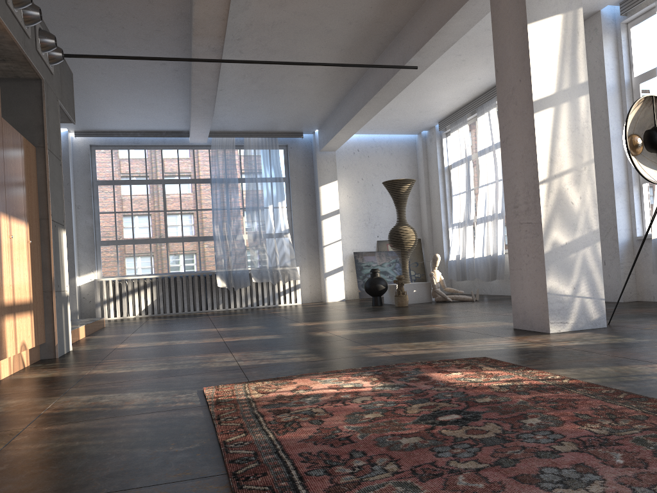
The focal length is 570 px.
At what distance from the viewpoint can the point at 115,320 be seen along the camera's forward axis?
1130cm

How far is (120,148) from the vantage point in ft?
40.5

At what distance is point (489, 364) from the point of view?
3517mm

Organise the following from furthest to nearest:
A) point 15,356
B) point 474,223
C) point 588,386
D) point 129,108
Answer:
point 474,223 → point 129,108 → point 15,356 → point 588,386

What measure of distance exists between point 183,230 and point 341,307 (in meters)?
4.28

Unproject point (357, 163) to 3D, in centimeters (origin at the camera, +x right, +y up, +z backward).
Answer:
(12, 233, -1384)

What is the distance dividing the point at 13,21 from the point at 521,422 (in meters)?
4.90

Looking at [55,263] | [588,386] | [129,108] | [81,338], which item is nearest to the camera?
[588,386]

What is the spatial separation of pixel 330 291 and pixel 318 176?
2676 mm

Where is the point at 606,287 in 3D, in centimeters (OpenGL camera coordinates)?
(353, -39, -789)

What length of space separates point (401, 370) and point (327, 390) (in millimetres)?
651

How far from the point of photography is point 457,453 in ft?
6.12

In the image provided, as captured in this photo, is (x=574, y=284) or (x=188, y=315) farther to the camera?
(x=188, y=315)

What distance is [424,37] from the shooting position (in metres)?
7.23

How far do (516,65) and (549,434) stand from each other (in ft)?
13.1

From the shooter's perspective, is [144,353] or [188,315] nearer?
[144,353]

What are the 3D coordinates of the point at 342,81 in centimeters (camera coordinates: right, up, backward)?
(-18, 309, -990)

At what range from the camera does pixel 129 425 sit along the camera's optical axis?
2.59m

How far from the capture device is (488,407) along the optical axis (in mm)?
2447

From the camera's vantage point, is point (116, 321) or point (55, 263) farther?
point (116, 321)

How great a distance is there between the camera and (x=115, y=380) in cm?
390

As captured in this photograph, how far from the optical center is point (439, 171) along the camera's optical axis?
1340 cm

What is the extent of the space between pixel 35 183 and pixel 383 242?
9324 millimetres
